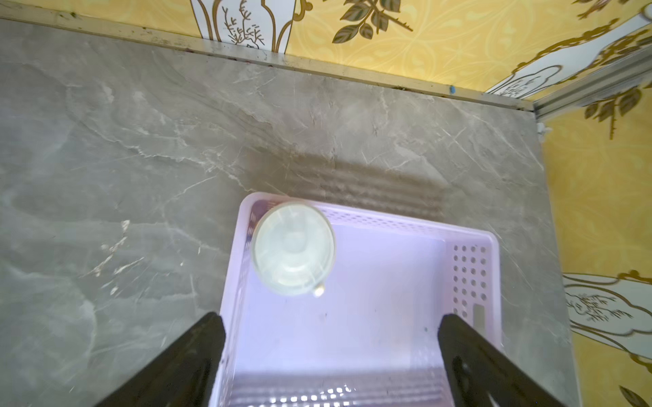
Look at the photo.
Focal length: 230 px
Prompt: Would the gripper still be short of the lilac basket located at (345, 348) after advancing 0.3 m in the direction it points?
Options: No | Yes
Response: No

Prompt: Estimate how far the lilac basket sits to the left or right of the gripper tips.
Options: left: 0.024 m | right: 0.024 m
Response: right: 0.024 m

Prompt: In the wrist cam, what up/down offset separates the end effector's pointing axis from the lilac basket?
Options: down: 0.228 m | up: 0.228 m
Response: down: 0.228 m

